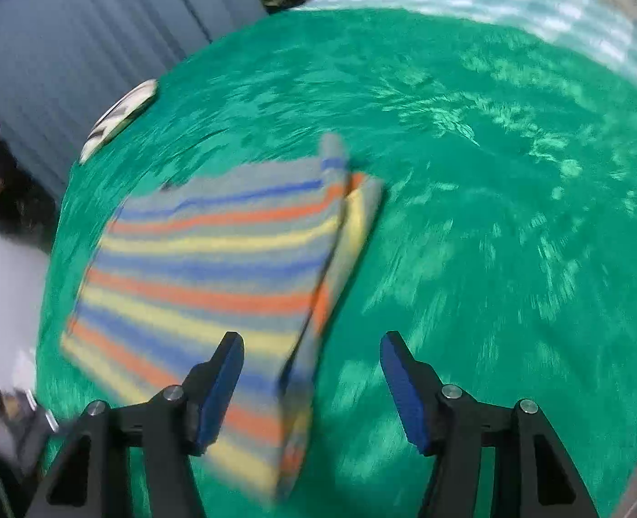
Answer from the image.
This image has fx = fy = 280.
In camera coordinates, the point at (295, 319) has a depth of 18 cm.
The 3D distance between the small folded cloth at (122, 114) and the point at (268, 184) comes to 92 cm.
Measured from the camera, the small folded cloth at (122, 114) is 72 cm away.
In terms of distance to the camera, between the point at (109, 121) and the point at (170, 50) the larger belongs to the point at (170, 50).
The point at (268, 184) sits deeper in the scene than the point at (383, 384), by 11 cm.
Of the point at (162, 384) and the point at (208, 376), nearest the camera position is the point at (208, 376).
